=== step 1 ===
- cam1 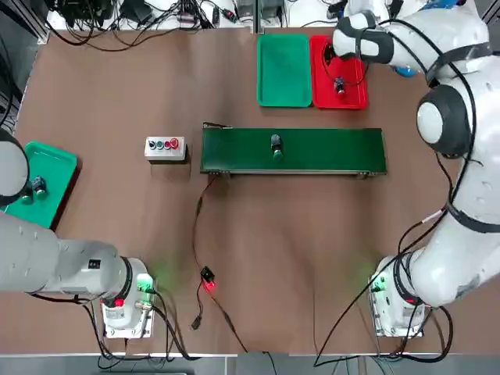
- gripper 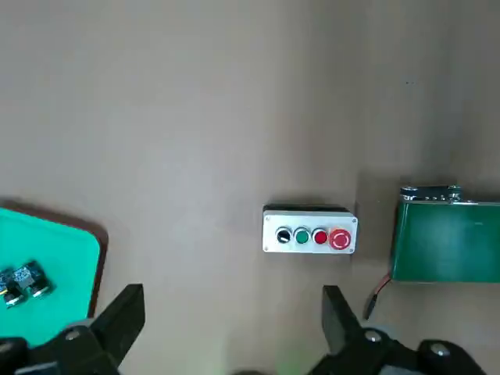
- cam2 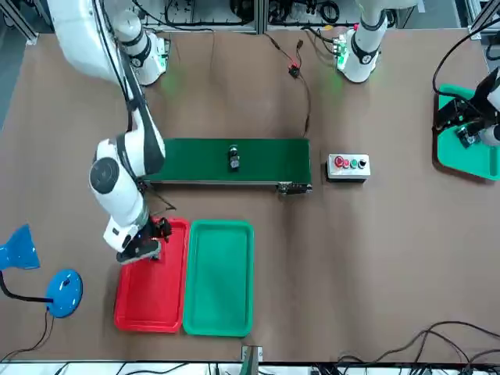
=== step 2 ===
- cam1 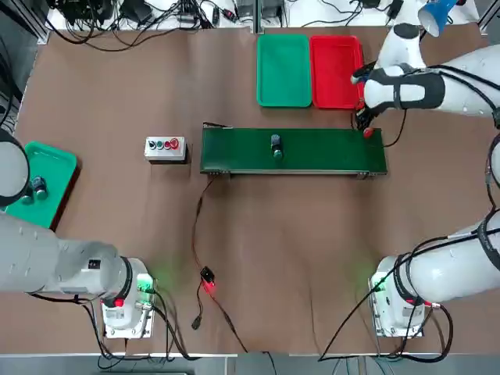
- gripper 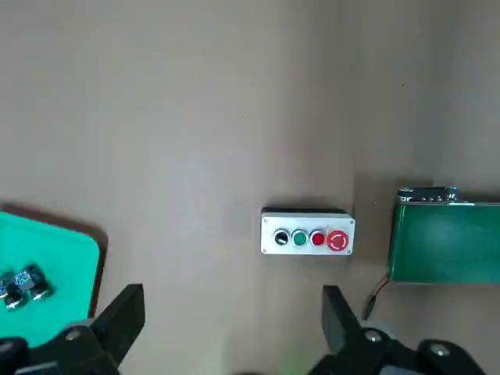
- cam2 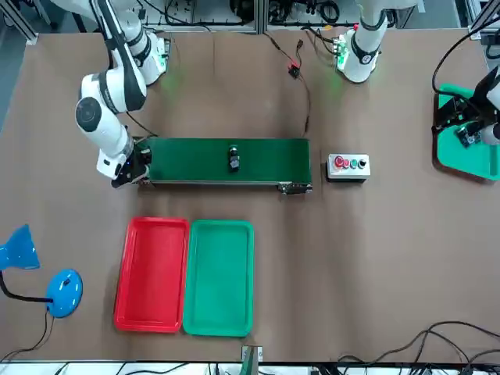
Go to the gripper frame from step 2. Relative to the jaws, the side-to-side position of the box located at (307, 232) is 104 mm to the right.
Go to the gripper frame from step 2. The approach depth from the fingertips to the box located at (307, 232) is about 393 mm.
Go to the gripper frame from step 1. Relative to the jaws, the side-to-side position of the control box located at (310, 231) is 109 mm to the right.
